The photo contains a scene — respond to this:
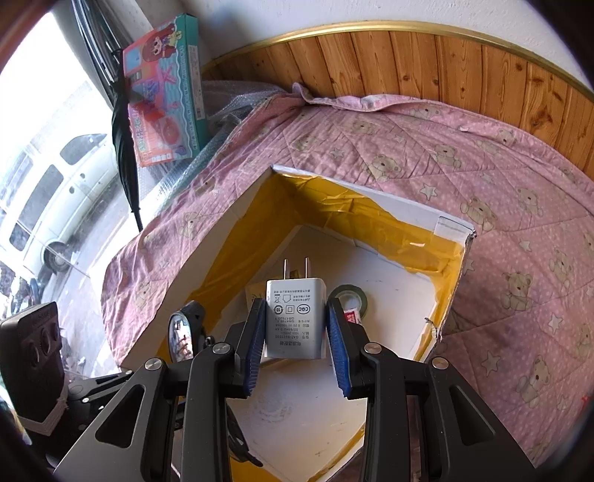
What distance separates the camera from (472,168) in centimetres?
28.7

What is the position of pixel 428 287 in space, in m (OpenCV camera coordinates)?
(0.160, 0.050, 0.236)

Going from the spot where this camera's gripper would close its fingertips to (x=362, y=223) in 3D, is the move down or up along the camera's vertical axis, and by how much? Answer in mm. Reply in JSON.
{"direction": "up", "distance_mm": 62}

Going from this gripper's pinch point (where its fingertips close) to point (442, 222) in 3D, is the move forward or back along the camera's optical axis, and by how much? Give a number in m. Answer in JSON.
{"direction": "forward", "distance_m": 0.028}

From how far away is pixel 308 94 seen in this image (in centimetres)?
53.0

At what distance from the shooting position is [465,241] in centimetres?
13.5

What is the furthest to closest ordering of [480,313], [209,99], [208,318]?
[209,99]
[208,318]
[480,313]

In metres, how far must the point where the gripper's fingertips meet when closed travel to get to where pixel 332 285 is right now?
0.162

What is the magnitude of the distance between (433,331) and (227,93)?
72.2cm

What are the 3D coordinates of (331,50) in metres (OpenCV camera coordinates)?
(0.087, -0.454, 0.383)

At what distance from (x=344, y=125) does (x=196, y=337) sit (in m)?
0.478

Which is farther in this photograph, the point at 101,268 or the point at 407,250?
the point at 101,268

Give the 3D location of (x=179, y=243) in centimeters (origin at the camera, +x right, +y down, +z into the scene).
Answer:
(-23.3, -0.5, 42.9)

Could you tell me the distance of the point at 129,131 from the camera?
1.630 ft

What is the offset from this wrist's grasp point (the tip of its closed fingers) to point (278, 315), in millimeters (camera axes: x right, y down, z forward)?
(-9, -1, -15)

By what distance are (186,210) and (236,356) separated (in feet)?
1.503

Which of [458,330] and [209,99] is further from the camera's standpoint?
[209,99]

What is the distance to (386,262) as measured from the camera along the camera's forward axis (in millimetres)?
273

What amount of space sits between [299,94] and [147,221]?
55.0 cm

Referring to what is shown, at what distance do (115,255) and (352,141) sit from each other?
60.8 centimetres

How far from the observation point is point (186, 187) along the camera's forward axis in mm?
543

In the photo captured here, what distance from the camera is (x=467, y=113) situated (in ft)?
0.967

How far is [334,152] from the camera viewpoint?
0.394 meters

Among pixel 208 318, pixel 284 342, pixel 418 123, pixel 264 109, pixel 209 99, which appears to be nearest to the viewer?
pixel 284 342

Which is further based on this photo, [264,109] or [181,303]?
[264,109]

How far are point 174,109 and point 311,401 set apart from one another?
0.756m

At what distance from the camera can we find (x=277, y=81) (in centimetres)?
56.6
